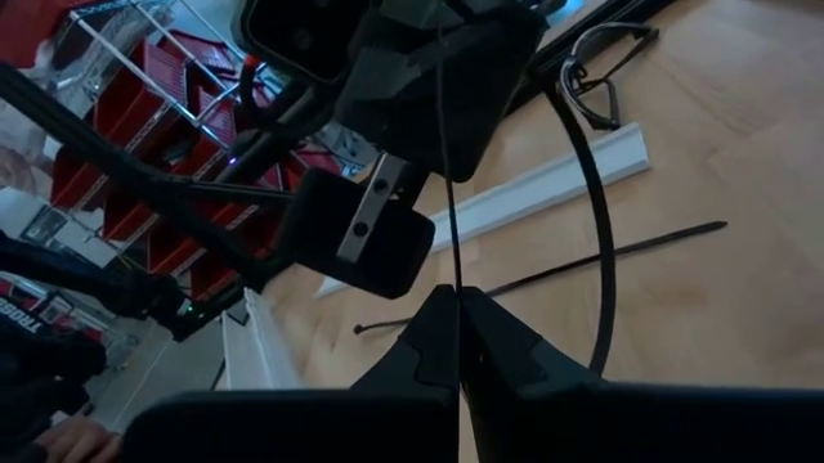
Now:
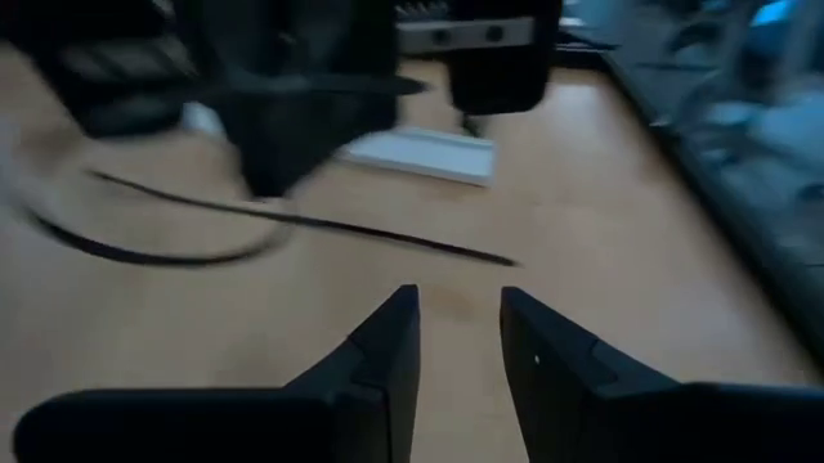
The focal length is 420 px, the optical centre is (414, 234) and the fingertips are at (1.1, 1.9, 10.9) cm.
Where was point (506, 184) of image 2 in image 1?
[668, 154]
